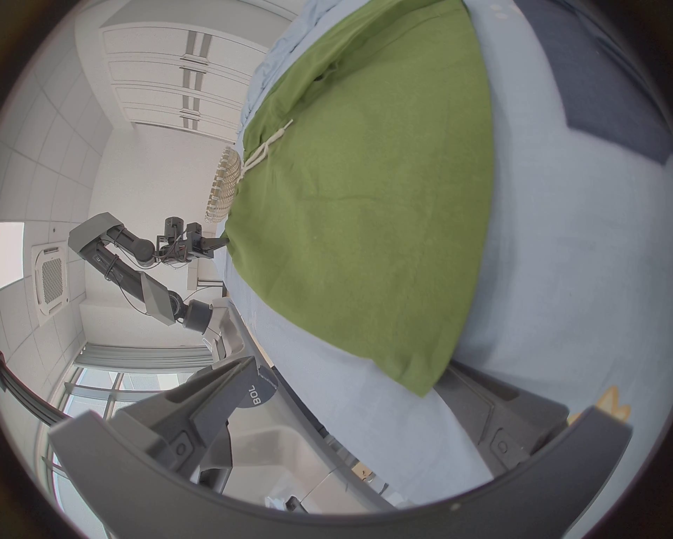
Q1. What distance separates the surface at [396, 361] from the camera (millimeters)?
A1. 73 millimeters

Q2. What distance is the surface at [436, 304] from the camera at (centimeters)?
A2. 6.6 centimeters

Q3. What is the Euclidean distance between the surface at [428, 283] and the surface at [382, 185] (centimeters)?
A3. 6.0 centimeters

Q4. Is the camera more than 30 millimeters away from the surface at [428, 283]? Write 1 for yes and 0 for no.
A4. 1

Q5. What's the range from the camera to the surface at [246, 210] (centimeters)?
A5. 29.2 centimeters

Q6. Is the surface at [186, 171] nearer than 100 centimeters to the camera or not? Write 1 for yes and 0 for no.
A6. 0

